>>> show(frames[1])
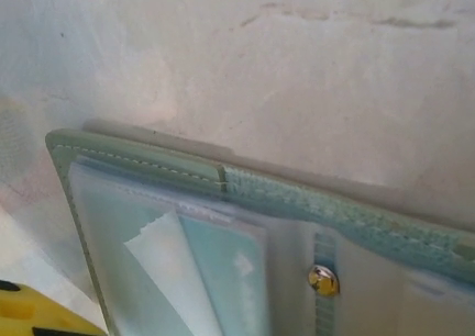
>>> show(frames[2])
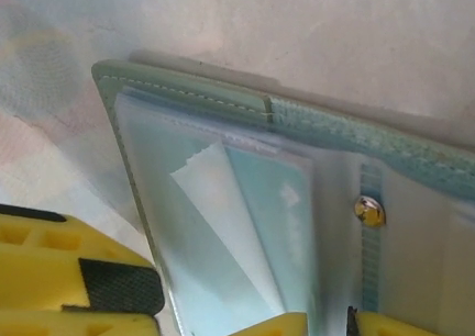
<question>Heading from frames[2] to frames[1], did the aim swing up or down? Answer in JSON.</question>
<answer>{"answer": "up"}</answer>
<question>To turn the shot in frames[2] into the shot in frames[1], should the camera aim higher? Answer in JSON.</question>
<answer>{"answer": "yes"}</answer>
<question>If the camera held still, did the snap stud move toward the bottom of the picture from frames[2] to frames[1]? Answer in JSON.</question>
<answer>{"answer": "yes"}</answer>
